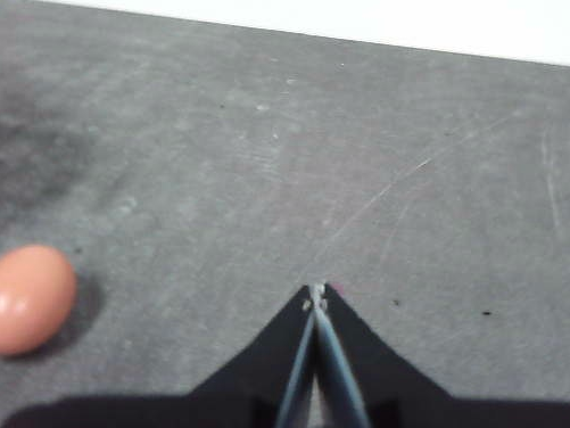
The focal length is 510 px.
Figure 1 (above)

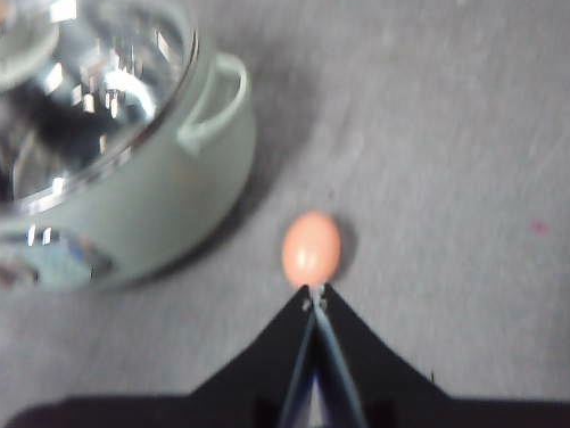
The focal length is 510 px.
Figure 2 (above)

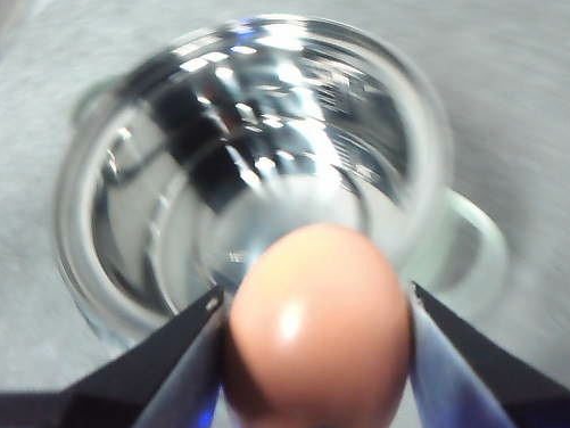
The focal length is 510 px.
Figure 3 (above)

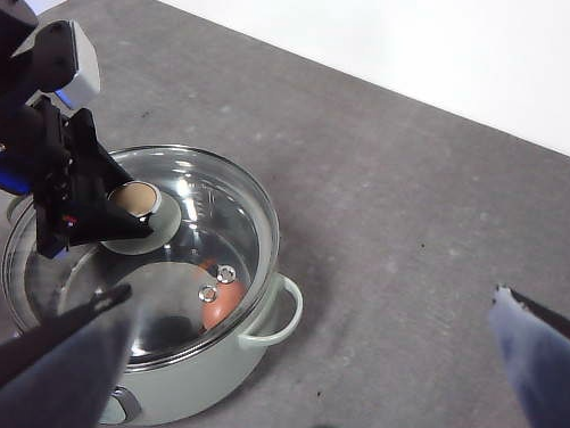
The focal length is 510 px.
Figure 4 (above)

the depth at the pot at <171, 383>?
42.6cm.
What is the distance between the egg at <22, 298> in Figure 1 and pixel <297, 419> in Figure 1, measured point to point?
19.3cm.
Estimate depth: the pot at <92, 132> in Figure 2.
50.3cm.
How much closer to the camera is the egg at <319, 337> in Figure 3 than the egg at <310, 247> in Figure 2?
26.7cm.
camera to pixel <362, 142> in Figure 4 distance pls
77.9cm.
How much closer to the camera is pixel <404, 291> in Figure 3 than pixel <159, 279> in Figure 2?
31.0cm.
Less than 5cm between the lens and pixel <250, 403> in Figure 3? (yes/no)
No.
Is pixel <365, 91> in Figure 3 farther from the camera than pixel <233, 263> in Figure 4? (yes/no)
No.
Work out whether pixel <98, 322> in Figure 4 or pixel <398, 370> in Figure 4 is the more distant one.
Pixel <398, 370> in Figure 4.
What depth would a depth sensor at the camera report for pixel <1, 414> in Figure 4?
8.3cm.
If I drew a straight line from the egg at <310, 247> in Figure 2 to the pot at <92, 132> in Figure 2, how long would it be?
26.4cm.
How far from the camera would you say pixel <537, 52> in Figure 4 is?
69.2cm.
